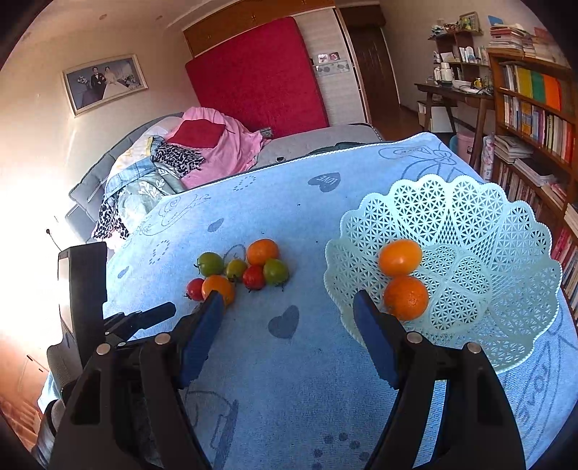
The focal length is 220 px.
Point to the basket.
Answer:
[506, 231]

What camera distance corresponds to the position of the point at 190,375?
6.5 centimetres

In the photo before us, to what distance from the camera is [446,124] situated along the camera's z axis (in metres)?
1.886

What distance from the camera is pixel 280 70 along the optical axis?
7.640ft

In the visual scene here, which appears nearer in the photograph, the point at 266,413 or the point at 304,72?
the point at 266,413

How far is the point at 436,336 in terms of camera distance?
0.448 feet

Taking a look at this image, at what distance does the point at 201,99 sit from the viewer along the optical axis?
278.0 centimetres

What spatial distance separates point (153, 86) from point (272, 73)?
1.580 meters

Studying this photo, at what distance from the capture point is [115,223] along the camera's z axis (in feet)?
3.349

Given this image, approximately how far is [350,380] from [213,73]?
11.935 ft

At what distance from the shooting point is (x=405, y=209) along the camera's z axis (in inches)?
8.86

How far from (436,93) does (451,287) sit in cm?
220.4

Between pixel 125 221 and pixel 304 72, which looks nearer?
pixel 125 221

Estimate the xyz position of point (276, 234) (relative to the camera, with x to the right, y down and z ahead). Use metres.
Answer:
(-0.014, -0.004, 0.320)

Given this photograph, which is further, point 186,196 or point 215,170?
point 215,170

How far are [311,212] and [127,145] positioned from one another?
210.4 centimetres

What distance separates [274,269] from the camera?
0.774 feet

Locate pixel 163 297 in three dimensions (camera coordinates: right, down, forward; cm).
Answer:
(-18.3, 8.9, 28.7)
